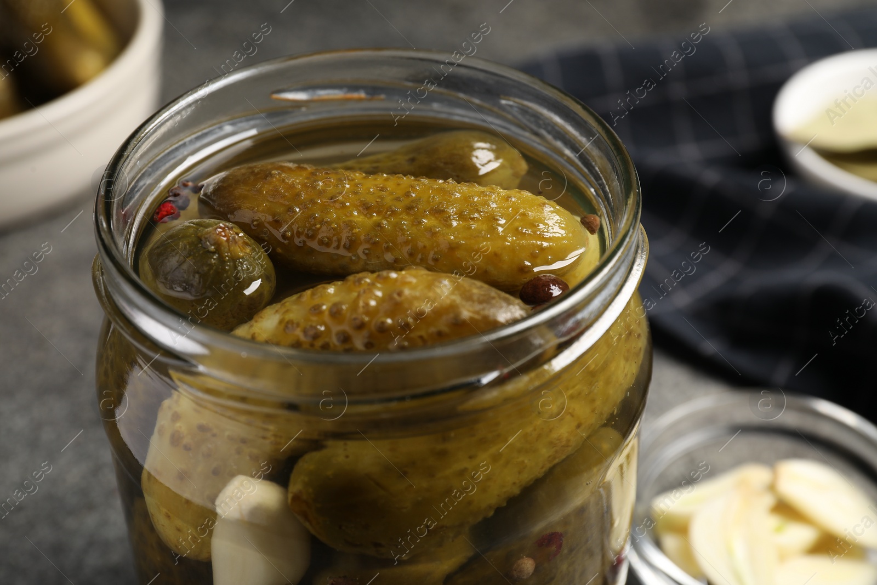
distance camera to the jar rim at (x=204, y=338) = 7 inches.
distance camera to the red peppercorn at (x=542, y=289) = 8 inches.
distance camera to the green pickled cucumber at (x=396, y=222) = 8 inches.
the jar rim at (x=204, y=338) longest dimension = 3 inches.
